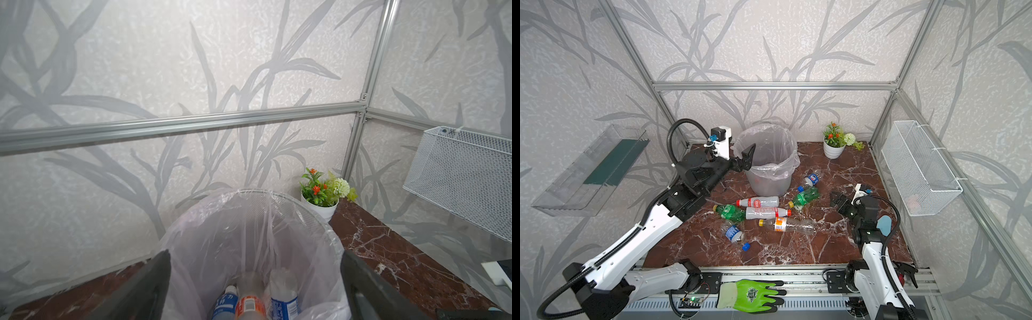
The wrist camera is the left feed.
Lining my fingers up with the liner at column 249, row 222 takes a sideways move of 0.7 centimeters left.
The along-axis distance from the fingertips to the liner at column 249, row 222 works out to 24.1 centimeters.
